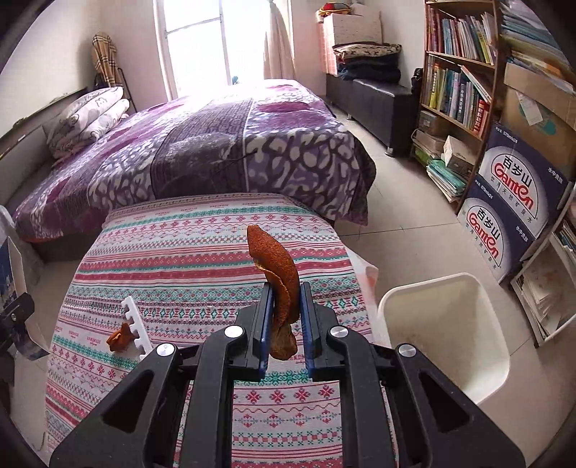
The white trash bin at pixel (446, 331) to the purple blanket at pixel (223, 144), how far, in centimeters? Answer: 65.8 centimeters.
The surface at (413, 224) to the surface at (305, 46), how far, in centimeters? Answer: 212.2 centimeters.
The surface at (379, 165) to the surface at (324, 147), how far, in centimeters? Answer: 71.8 centimeters.
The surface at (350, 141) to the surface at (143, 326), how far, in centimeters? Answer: 57.7 centimeters.
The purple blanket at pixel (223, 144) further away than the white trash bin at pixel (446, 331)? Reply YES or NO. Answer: YES.
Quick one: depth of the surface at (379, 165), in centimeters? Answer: 106.3 centimeters.
